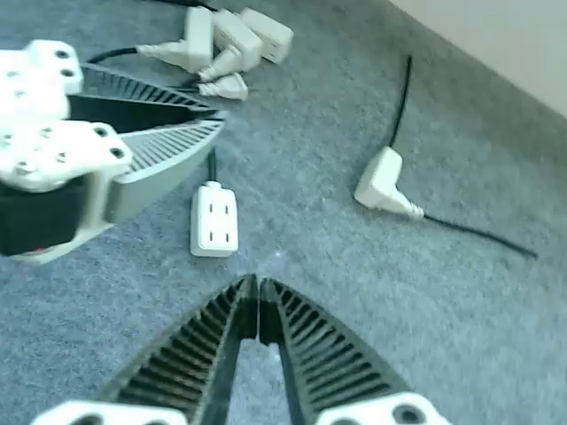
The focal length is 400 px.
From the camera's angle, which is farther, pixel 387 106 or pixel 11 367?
pixel 387 106

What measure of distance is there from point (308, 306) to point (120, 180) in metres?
0.070

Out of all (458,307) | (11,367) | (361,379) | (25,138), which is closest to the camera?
(361,379)

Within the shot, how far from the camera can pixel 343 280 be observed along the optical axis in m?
0.310

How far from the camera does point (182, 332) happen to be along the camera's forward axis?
0.321 ft

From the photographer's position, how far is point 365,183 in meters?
0.324

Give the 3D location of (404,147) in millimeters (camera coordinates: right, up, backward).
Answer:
(103, 61, -370)

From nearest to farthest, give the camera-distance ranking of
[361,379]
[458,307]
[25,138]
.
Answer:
[361,379], [25,138], [458,307]

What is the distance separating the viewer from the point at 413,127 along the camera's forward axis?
38.2cm

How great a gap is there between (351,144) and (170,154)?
0.234m

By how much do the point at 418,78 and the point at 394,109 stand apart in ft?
0.171

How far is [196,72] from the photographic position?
0.333 meters

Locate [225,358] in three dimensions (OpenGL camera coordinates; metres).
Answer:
(-0.016, -0.035, -0.097)

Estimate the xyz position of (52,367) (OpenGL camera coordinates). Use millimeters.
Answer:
(-145, -93, -241)

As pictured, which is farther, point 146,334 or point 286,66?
point 286,66

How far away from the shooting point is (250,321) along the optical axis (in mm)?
117

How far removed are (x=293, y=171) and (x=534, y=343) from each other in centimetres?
25.0

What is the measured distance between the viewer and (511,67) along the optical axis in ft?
1.458

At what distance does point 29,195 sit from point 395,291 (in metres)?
0.270

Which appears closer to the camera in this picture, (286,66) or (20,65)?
(20,65)

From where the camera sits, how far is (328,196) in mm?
331

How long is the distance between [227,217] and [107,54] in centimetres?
16.4

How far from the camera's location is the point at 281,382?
0.895 ft
